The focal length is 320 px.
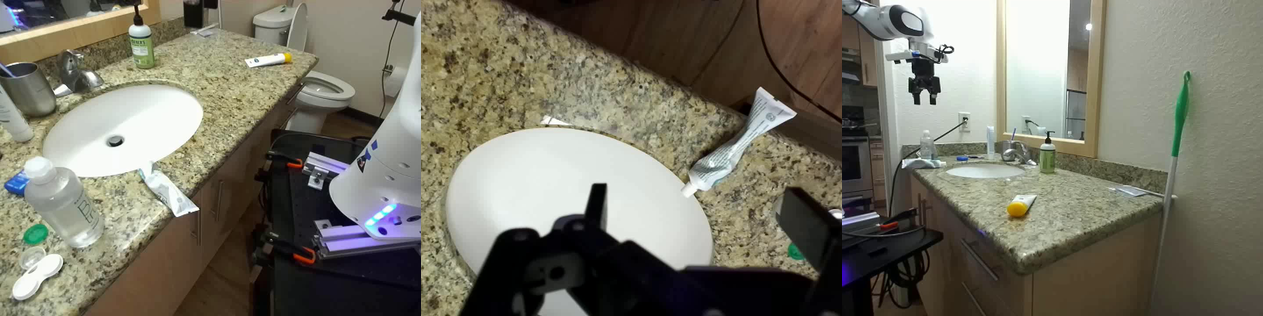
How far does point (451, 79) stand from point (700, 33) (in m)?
0.94

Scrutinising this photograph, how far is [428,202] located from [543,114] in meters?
0.22

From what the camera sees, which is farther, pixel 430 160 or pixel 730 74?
pixel 730 74

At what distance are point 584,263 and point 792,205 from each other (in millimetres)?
102

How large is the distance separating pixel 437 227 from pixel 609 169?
0.896 ft

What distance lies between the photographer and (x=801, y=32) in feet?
3.66

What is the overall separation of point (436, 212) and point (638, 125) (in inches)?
12.63

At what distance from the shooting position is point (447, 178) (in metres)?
0.46

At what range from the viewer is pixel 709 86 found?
1198 millimetres

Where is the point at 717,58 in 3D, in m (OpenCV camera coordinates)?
(0.314, -0.362, 1.167)

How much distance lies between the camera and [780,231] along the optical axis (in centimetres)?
46.4

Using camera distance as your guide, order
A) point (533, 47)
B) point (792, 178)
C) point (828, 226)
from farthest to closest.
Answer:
1. point (792, 178)
2. point (533, 47)
3. point (828, 226)

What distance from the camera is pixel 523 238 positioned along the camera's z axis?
104mm

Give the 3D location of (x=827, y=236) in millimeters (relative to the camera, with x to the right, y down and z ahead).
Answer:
(76, 31, 123)

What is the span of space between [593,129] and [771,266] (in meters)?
0.34

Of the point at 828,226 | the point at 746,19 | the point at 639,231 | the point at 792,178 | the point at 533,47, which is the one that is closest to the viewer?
the point at 828,226

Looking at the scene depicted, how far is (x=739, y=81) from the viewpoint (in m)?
1.19

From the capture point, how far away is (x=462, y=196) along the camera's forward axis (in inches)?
18.32

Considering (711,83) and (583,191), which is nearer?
(583,191)

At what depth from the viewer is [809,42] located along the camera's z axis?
1.12m

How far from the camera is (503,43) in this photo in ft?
1.29

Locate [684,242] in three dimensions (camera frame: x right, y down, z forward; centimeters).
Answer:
(7.9, 12.7, 48.1)
